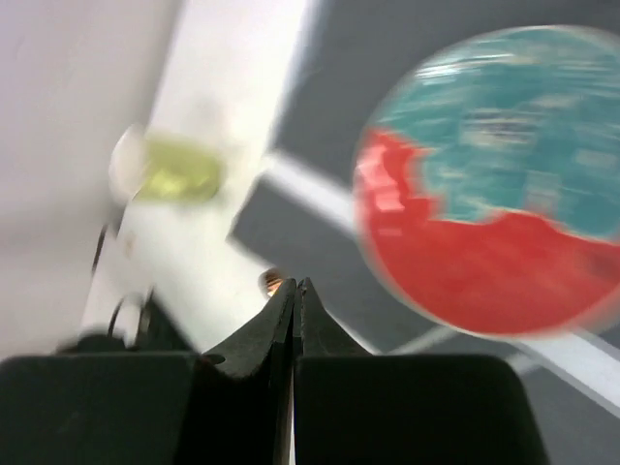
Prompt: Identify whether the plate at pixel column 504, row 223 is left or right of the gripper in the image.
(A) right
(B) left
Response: (A) right

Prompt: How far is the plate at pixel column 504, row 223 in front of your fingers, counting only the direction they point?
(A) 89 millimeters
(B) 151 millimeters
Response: (A) 89 millimeters

